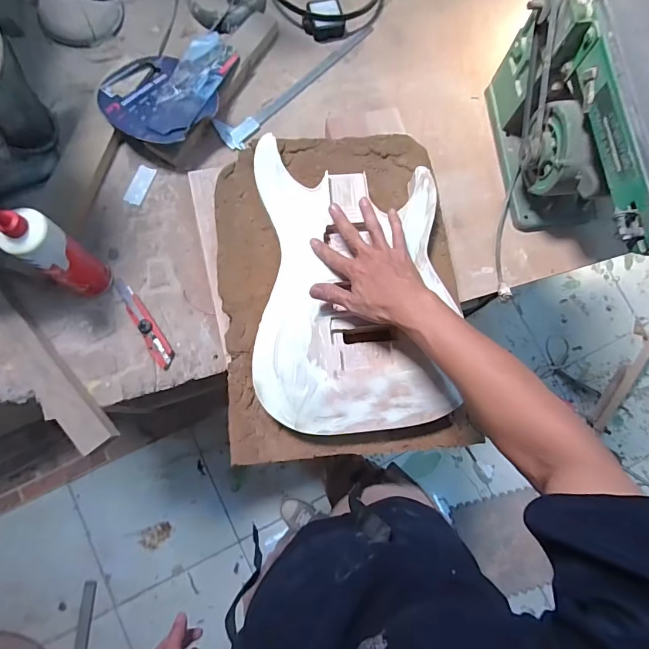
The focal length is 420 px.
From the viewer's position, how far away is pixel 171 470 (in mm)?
1330

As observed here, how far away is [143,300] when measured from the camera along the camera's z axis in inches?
28.83

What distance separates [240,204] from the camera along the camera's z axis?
0.652 metres

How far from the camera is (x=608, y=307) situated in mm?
1481

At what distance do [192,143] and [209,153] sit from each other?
0.115ft

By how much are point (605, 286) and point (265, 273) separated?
1405 millimetres

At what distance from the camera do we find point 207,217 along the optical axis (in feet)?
2.366

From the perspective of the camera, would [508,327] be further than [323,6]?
Yes

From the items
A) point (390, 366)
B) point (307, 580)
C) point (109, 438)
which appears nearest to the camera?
point (307, 580)

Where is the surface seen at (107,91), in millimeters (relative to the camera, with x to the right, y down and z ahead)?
(-384, -413, 776)

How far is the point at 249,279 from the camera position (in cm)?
63.1

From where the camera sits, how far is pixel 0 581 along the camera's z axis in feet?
4.038

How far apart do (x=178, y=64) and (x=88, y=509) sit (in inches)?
48.78

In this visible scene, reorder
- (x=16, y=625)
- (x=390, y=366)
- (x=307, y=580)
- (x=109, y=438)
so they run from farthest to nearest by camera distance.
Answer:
(x=16, y=625) > (x=109, y=438) > (x=390, y=366) > (x=307, y=580)

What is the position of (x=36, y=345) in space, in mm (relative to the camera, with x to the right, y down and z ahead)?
(-441, 34, 667)

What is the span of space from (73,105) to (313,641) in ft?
3.007

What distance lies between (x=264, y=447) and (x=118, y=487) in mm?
977

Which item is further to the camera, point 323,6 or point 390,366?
point 323,6

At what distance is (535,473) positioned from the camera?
38.7 cm

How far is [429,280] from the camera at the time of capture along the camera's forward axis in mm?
602

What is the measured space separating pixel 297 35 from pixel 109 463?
4.161 ft

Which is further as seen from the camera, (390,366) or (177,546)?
(177,546)

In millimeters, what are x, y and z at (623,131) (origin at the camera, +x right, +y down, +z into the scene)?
(388, -249, 530)
